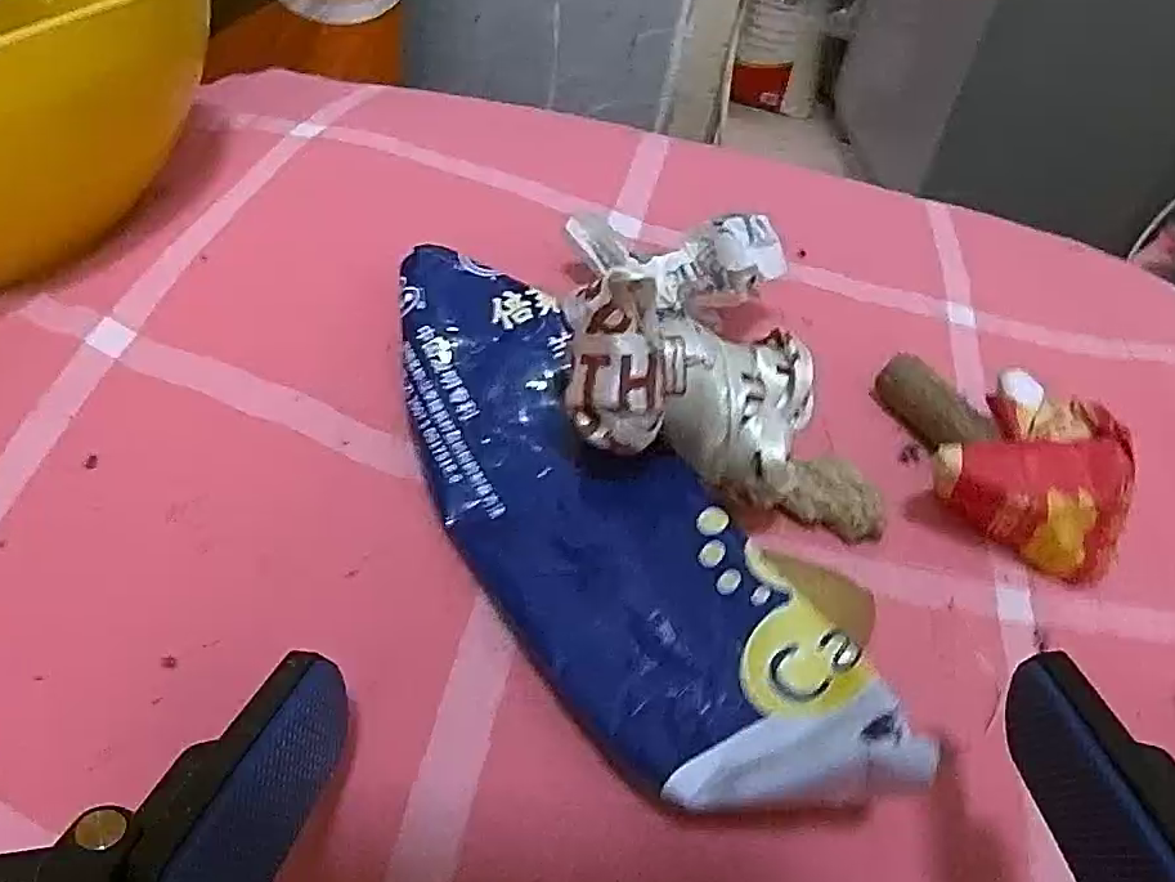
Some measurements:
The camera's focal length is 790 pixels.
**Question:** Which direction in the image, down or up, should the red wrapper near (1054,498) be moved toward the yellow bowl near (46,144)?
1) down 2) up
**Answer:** 2

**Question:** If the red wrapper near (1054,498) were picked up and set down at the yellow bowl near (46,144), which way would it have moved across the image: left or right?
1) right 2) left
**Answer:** 2

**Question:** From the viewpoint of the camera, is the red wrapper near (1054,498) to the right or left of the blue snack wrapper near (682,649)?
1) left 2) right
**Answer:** 2

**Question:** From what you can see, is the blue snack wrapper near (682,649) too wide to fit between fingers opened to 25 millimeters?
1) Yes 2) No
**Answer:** 1

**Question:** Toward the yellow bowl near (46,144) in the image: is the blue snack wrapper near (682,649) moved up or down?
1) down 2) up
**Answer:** 2

